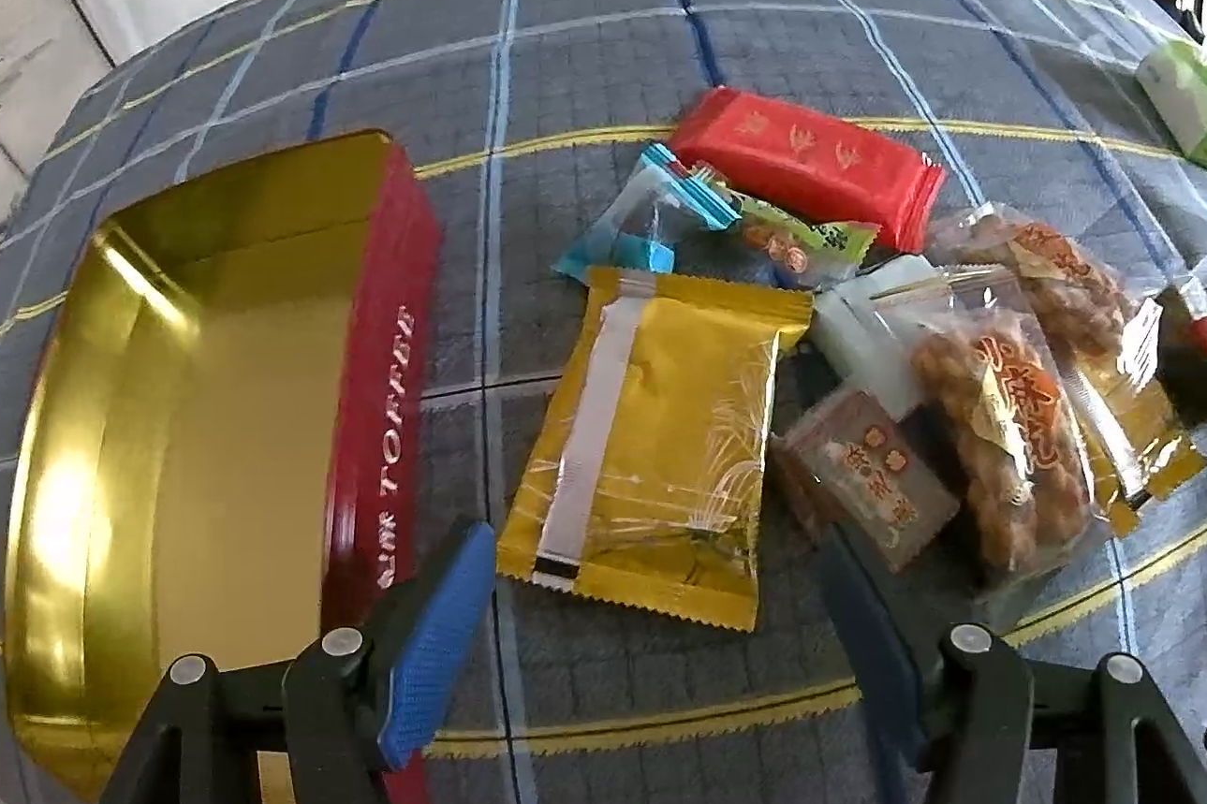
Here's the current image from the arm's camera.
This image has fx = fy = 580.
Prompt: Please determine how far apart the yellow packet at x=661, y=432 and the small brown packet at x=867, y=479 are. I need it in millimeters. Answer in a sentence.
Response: The Euclidean distance from the yellow packet at x=661, y=432 to the small brown packet at x=867, y=479 measures 57mm.

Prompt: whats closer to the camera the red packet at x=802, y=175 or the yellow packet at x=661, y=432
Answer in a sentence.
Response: Looking at the red packet at x=802, y=175 and the yellow packet at x=661, y=432, what sits nearer the lens is the yellow packet.

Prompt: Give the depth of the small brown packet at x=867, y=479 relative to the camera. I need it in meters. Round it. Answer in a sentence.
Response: The range from the camera to the small brown packet at x=867, y=479 is 0.14m.

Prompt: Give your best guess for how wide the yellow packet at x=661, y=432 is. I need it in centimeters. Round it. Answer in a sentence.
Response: The yellow packet at x=661, y=432 is roughly 6cm across.

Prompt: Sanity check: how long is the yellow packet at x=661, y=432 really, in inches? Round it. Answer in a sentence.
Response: Based on the photo, the length of the yellow packet at x=661, y=432 is estimated at 4in.

